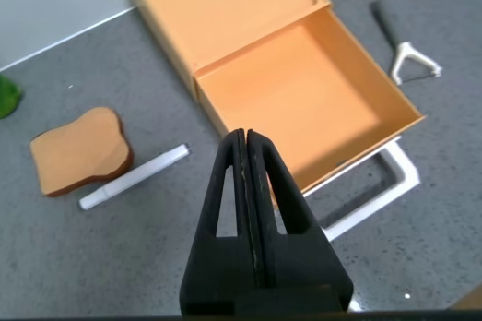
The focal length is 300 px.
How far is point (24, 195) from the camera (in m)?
0.37
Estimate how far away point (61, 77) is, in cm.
42.7
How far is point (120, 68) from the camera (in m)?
0.43
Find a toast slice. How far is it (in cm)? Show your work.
Pixel: (81, 151)
Opposite edges: (37, 169), (124, 135)
Size in pixels = √((124 - 37)² + (169 - 135)²) = 93 px
Physical size ≈ 11.2 cm
Distance = focal length · physical size / size in pixels = 300 · 11.2 / 93 = 36.1 cm
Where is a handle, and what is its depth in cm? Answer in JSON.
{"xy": [394, 156], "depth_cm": 33.7}
